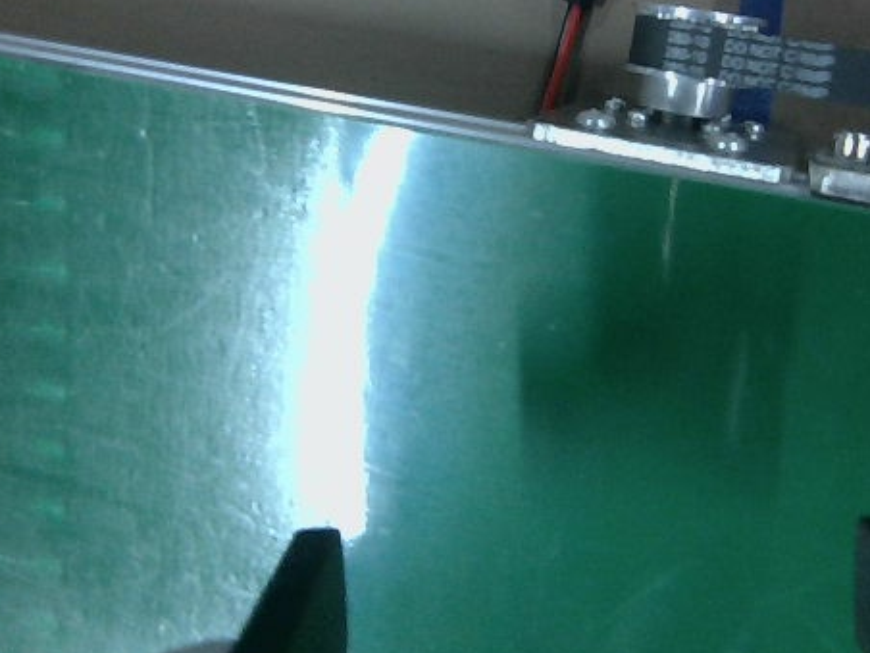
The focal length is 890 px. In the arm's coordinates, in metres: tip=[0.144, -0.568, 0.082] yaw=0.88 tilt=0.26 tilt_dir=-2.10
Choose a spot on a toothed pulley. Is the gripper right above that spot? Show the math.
Toothed pulley: at (684, 95)
Going straight down, the gripper lands at: (609, 507)
Error right in the image ≈ 0.012 m
Error up in the image ≈ 0.080 m
Image right, in the arm's axes = (cos(yaw), sin(yaw)) = (cos(0.88), sin(0.88)) = (0.637, 0.771)
Image up, in the arm's axes = (-sin(yaw), cos(yaw)) = (-0.771, 0.637)
Move = error right * image right + error up * image up = 0.012 * (0.637, 0.771) + 0.080 * (-0.771, 0.637) = (-0.054, 0.060) m
Goal = tip + move = (0.144, -0.568) + (-0.054, 0.060) = (0.090, -0.508) m
Distance to move = sqrt((-0.054)^2 + 0.060^2) = 0.081 m
Lined up (within 0.02 m)? 0.081 >= 0.02, so no
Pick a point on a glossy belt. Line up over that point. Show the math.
Glossy belt: at (678, 390)
Going straight down, the gripper lands at: (609, 507)
Error right in the image ≈ 0.012 m
Error up in the image ≈ 0.026 m
Image right, in the arm's axes = (cos(yaw), sin(yaw)) = (cos(0.88), sin(0.88)) = (0.637, 0.771)
Image up, in the arm's axes = (-sin(yaw), cos(yaw)) = (-0.771, 0.637)
Move = error right * image right + error up * image up = 0.012 * (0.637, 0.771) + 0.026 * (-0.771, 0.637) = (-0.012, 0.026) m
Goal = tip + move = (0.144, -0.568) + (-0.012, 0.026) = (0.132, -0.542) m
Distance to move = sqrt((-0.012)^2 + 0.026^2) = 0.029 m
Already lined up (within 0.02 m)? 0.029 >= 0.02, so no
